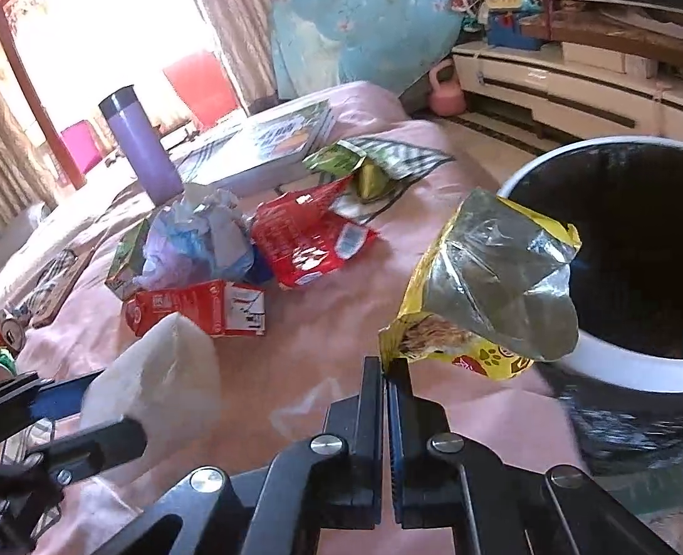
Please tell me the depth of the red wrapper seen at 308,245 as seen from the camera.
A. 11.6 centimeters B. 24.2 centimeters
B. 24.2 centimeters
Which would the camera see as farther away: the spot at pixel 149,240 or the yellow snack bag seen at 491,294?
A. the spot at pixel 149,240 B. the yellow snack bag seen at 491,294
A. the spot at pixel 149,240
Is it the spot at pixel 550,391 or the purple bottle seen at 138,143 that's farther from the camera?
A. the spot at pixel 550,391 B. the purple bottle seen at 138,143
B. the purple bottle seen at 138,143
